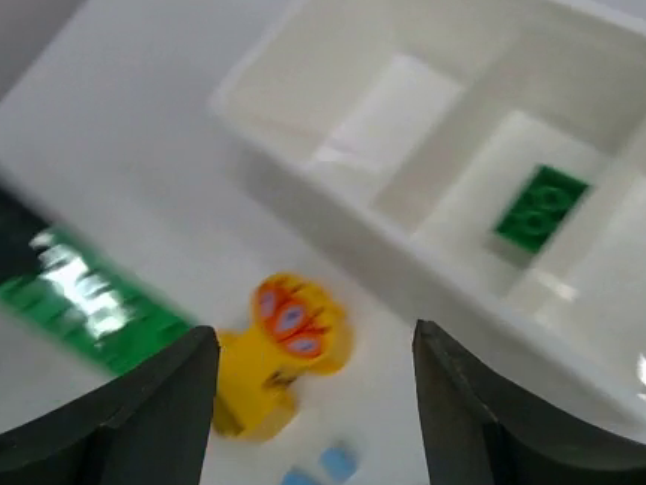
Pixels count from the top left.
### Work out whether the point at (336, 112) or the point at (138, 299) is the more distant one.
That's the point at (336, 112).

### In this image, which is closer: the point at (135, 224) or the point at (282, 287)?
The nearer one is the point at (282, 287).

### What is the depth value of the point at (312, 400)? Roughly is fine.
Close to 34 centimetres.

